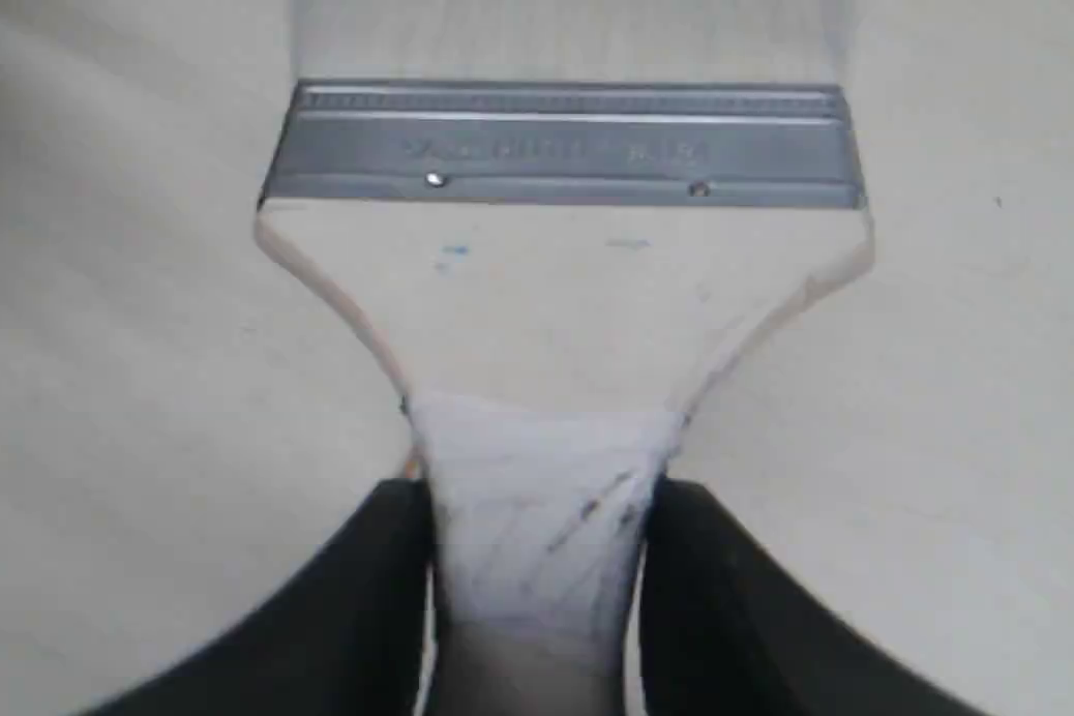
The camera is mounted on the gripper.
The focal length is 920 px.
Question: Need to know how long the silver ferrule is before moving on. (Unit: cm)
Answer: It comes to about 7.9 centimeters.

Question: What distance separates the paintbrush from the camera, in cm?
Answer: Roughly 11.9 centimeters.

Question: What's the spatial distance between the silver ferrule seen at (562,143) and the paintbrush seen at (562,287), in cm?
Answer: Roughly 2.3 centimeters.

